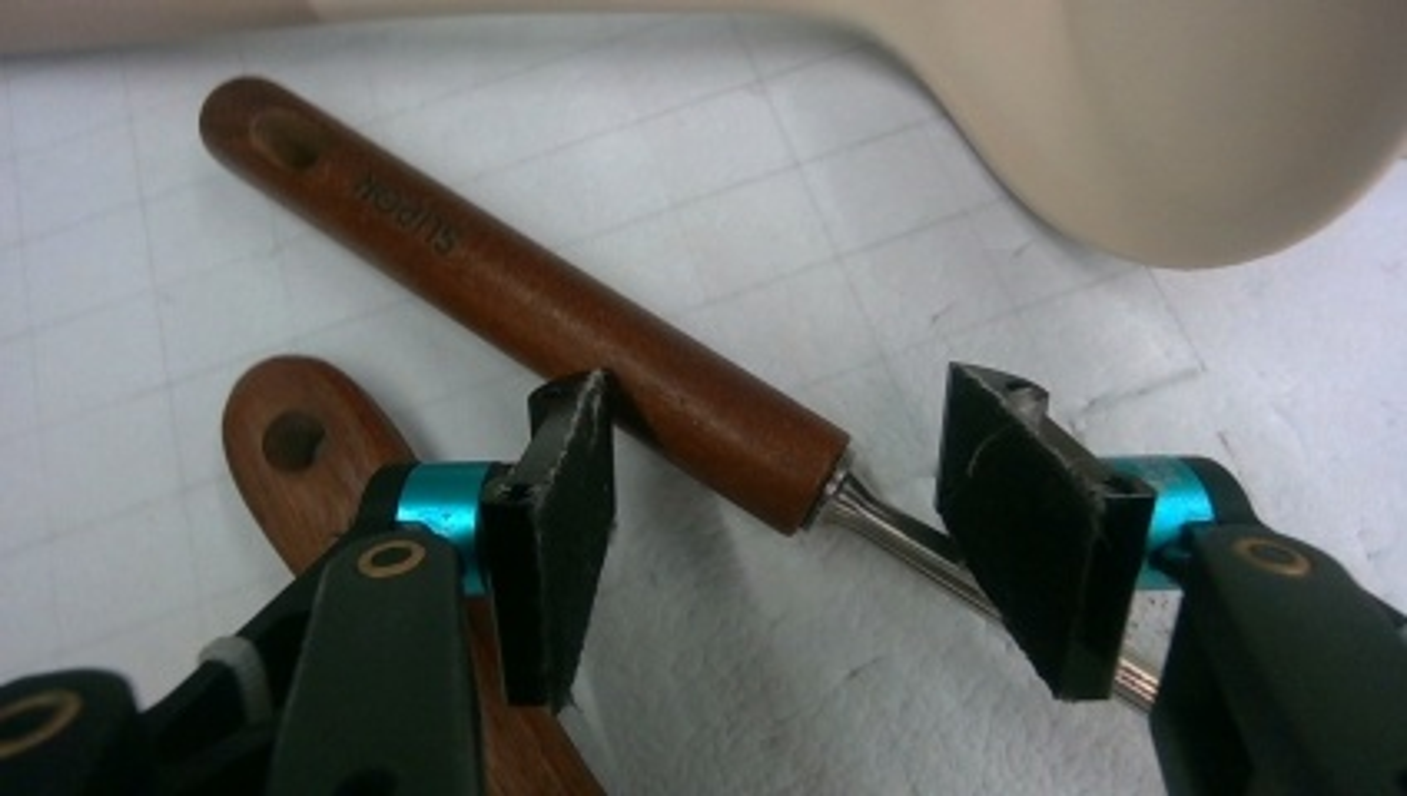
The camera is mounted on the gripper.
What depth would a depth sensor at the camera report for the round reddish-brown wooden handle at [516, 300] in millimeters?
113 mm.
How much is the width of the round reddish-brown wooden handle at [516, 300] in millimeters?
17 mm.
